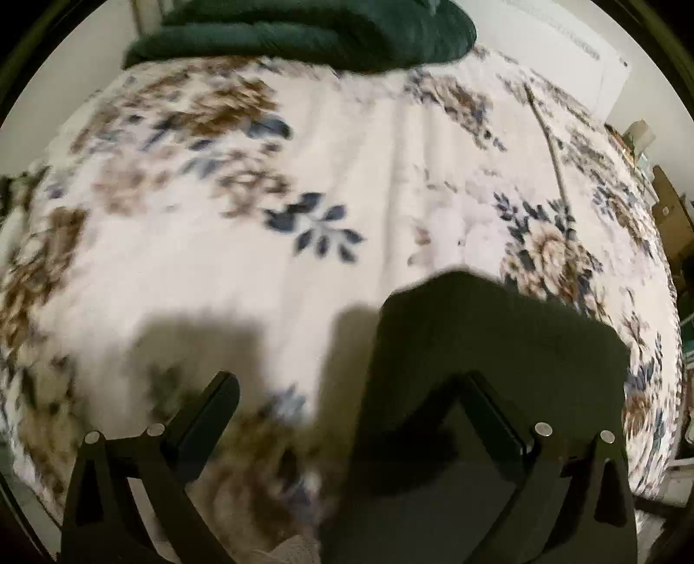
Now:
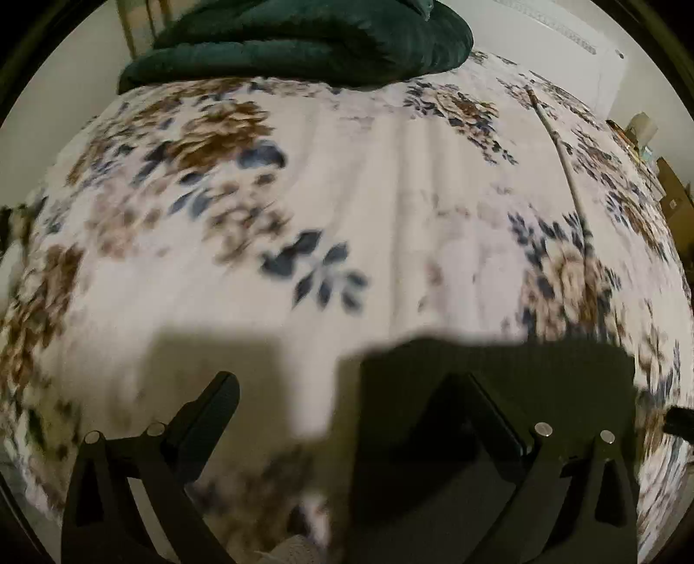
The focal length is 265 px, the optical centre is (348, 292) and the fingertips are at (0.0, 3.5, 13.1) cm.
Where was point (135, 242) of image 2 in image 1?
[143, 200]
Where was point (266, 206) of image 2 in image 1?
[272, 171]
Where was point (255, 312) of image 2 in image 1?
[258, 260]
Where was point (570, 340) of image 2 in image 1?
[552, 311]
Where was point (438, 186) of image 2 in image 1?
[430, 163]
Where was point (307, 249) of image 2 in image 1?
[308, 208]
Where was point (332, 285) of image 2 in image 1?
[330, 239]
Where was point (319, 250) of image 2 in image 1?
[319, 210]
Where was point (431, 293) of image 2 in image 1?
[419, 251]
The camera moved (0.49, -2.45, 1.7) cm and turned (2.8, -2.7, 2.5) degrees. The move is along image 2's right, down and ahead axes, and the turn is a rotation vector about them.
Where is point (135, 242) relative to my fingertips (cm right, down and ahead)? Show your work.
Same point in image 1: (143, 200)
Lens distortion: too large to triangulate
Depth ≈ 18.3 cm
Right of the camera ≈ -19.8 cm
Down from the camera ≈ -4.7 cm
From the fingertips = (right, down, depth) - fingertips = (-19.8, -4.7, 18.3) - (0.0, 3.5, 13.1) = (-19.8, -8.2, 5.2) cm
Between the fingers? no
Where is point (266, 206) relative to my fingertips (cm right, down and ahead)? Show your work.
Same point in image 1: (272, 171)
Lens distortion: too large to triangulate
Depth ≈ 20.1 cm
Right of the camera ≈ -6.7 cm
Down from the camera ≈ -7.0 cm
From the fingertips = (right, down, depth) - fingertips = (-6.7, -7.0, 20.1) - (0.0, 3.5, 13.1) = (-6.7, -10.5, 7.0) cm
Between the fingers? no
